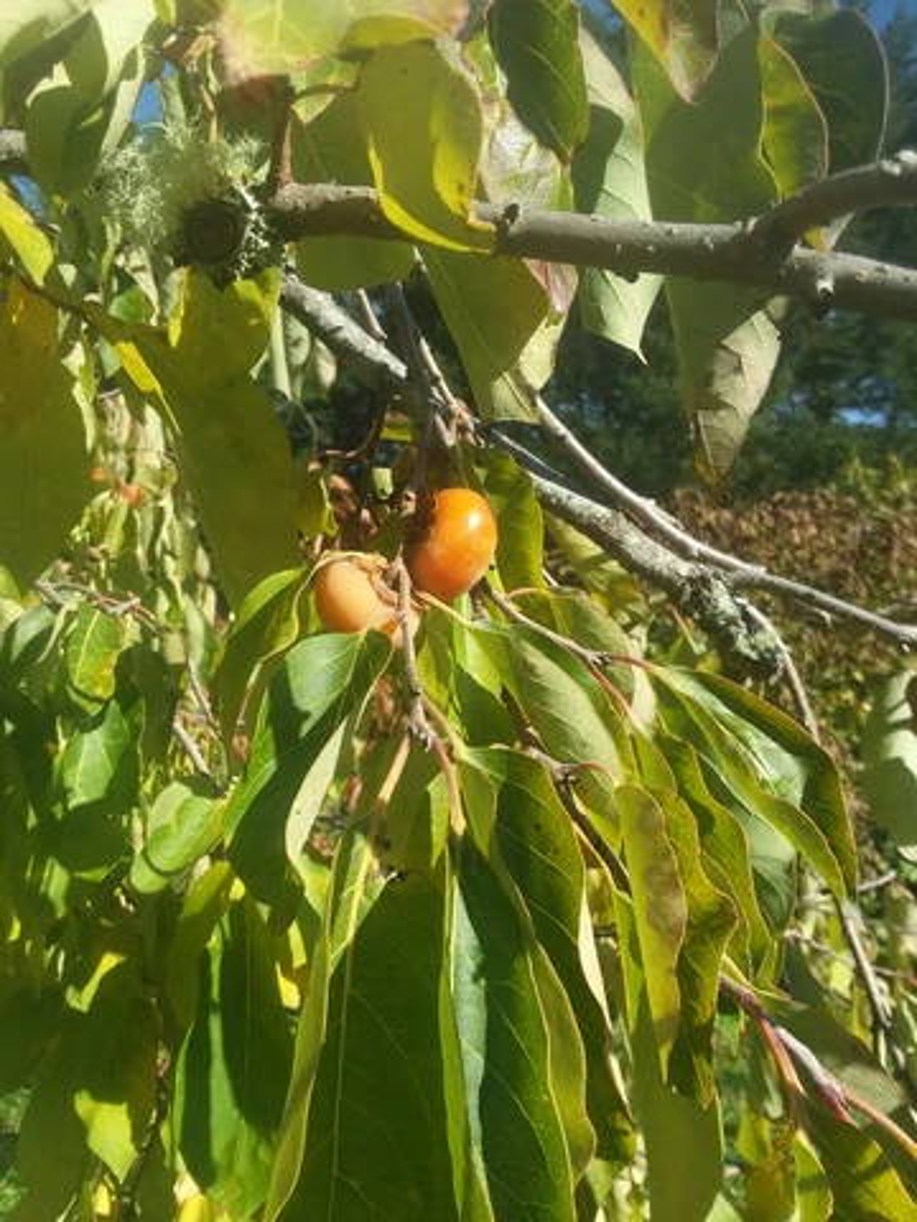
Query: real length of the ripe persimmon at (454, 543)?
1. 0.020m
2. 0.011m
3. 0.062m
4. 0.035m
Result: 4. 0.035m
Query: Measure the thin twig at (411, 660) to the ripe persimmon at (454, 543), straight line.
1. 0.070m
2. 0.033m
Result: 1. 0.070m
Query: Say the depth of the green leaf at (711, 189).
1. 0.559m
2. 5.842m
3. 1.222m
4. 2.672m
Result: 1. 0.559m
